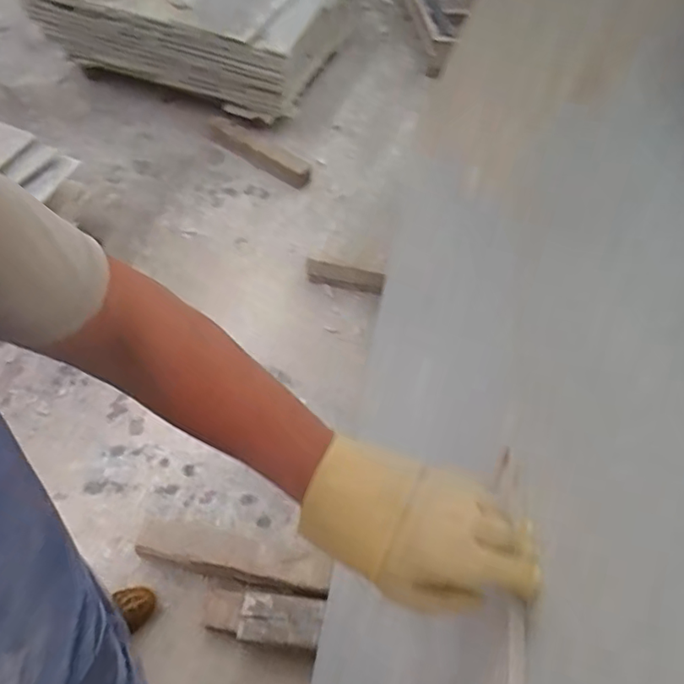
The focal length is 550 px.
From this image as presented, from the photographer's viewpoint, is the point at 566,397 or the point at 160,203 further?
the point at 160,203

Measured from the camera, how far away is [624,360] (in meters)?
1.323

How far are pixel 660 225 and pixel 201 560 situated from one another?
1.131m

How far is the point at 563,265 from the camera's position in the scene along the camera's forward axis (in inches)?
47.81

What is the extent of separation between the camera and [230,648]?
3.760 feet

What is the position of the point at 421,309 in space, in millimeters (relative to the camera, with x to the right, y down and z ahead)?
(231, -94, 1584)

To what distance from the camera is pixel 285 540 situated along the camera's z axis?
1.270 metres

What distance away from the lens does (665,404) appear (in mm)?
1346

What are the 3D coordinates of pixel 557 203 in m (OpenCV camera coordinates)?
(0.396, -0.255, 1.003)

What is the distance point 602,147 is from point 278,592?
1041mm

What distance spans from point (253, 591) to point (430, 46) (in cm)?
156.2

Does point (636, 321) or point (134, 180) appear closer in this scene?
point (636, 321)

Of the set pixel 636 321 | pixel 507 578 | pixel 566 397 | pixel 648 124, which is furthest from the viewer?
pixel 566 397

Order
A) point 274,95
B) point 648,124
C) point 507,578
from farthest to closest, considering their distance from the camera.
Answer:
point 274,95 → point 648,124 → point 507,578

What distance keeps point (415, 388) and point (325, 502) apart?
46.05 inches

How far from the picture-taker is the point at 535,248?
44.73 inches

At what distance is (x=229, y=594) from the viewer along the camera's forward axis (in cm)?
118.6

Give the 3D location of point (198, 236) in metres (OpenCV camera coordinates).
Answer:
(-0.427, -0.314, 1.630)

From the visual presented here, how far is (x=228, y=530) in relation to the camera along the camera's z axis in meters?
1.271

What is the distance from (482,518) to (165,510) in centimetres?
104.8

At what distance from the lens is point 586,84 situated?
0.644 meters

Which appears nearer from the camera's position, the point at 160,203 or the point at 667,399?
the point at 667,399

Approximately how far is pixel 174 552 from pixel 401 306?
874mm
